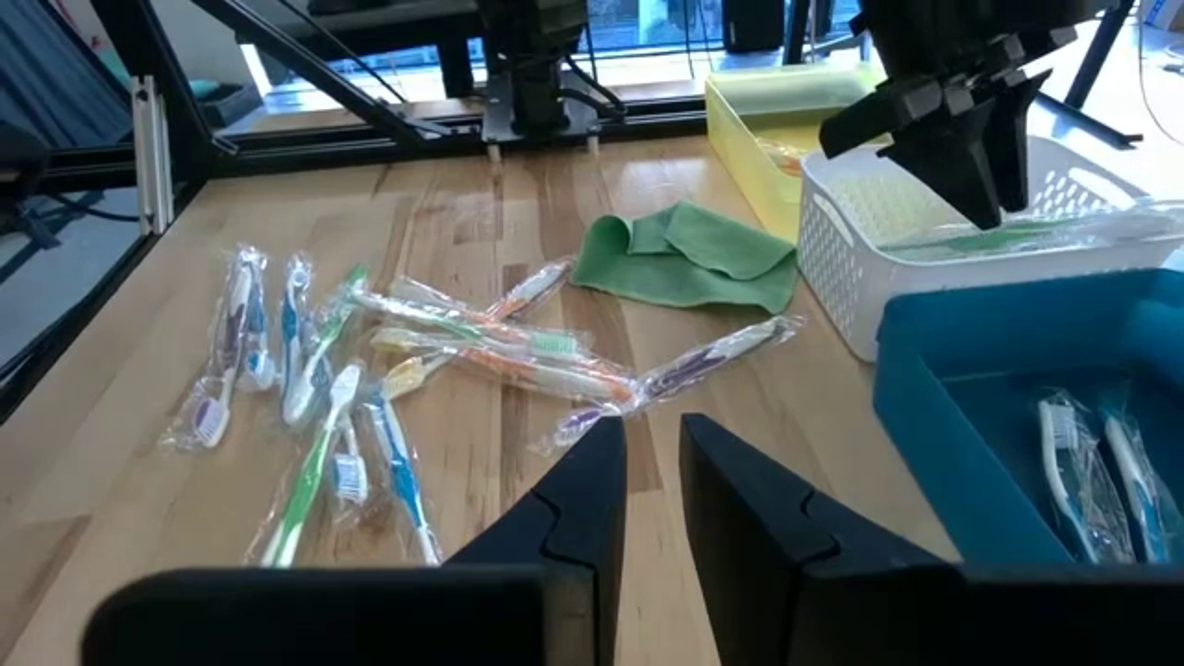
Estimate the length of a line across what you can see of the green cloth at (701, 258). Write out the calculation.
Actual size ≈ 16.6 cm
Edge pixels: (585, 235), (796, 278)
Size in pixels = sqrt((796 - 585)^2 + (278 - 235)^2) = 215 px
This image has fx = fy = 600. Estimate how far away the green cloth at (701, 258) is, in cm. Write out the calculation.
Depth = focal length * actual size / size in pixels = 600 * 16.6 / 215 = 46.3 cm
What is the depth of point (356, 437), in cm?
35.1
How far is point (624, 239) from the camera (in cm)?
48.6
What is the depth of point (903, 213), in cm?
46.3
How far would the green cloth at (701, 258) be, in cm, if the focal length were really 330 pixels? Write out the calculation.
Depth = focal length * actual size / size in pixels = 330 * 16.6 / 215 = 25.5 cm
